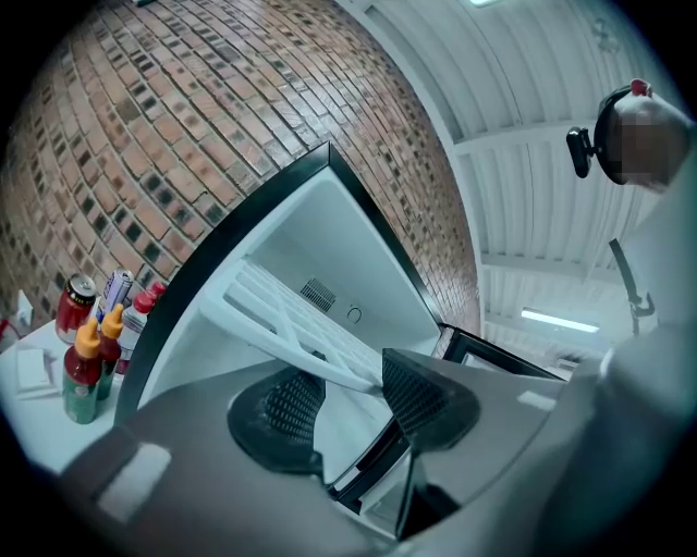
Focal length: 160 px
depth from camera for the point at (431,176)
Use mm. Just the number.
852
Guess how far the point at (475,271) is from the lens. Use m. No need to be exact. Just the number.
1.63
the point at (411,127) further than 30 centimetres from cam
yes
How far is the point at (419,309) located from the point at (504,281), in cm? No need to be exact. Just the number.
283
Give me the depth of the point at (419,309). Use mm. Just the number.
276
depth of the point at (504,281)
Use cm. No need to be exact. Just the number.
200
